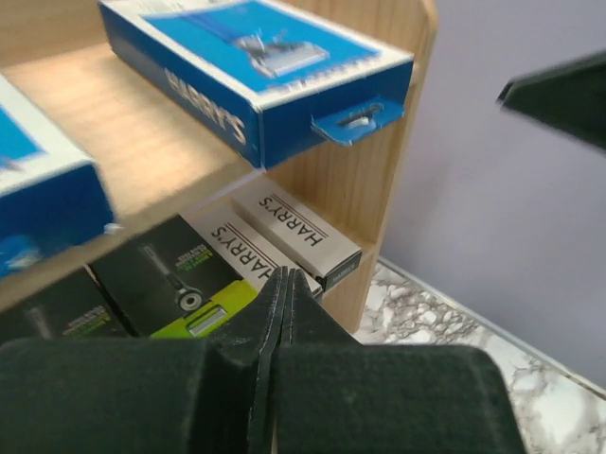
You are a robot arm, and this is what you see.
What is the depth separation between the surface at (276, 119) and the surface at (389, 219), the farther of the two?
54.0cm
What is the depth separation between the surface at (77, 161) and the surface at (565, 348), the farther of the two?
45.0cm
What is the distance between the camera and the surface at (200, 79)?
19.3cm
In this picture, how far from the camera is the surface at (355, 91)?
19.5cm
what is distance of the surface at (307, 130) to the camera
18.7cm
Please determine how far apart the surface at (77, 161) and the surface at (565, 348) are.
70.1cm
